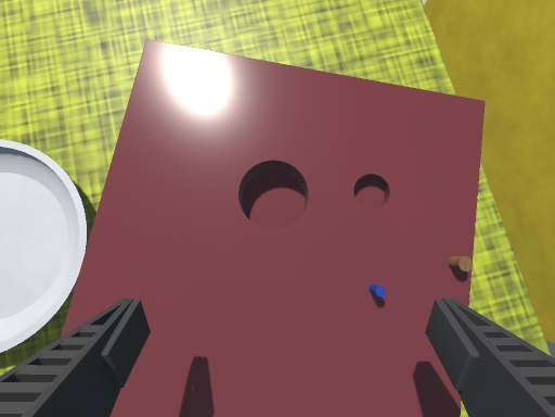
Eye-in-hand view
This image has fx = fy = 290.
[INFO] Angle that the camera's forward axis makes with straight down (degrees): 9
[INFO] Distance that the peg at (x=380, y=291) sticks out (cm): 0.8
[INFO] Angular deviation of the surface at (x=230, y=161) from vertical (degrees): 90
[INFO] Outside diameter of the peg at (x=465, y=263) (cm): 0.6
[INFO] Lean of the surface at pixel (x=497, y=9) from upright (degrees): 0
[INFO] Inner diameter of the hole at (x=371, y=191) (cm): 1.7
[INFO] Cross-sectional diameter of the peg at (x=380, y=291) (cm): 0.4
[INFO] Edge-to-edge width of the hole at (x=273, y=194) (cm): 3.3
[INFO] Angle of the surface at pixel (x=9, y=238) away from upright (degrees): 90
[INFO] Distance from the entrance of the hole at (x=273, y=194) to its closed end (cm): 1.5
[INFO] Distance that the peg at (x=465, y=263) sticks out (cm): 0.7
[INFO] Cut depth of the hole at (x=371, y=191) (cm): 0.7
